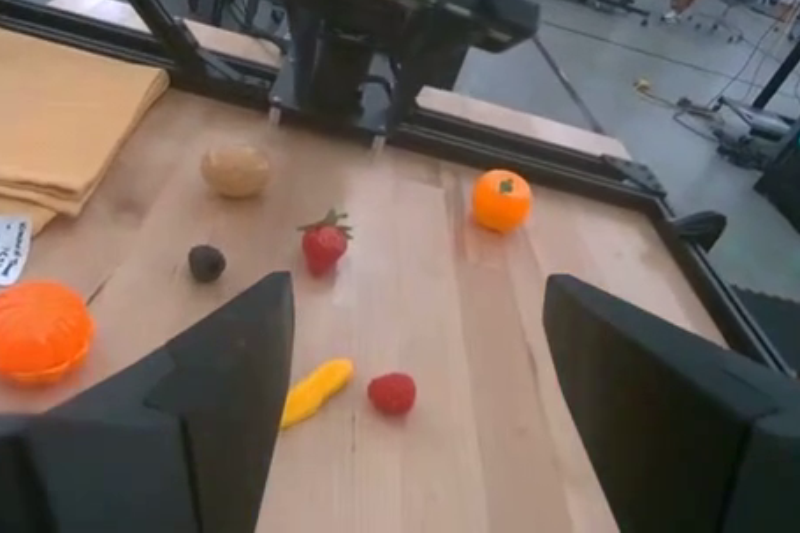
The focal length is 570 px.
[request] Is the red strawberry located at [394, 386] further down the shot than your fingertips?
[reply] Yes.
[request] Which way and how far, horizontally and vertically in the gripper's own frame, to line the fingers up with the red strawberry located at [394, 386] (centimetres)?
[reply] 1.2 centimetres to the right, 15.1 centimetres down.
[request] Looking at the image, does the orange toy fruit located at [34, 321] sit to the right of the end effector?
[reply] No.
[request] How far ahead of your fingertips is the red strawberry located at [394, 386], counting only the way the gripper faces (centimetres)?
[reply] Approx. 17.2 centimetres.
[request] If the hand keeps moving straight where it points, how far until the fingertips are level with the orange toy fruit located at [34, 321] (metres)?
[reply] Approx. 0.143 metres.
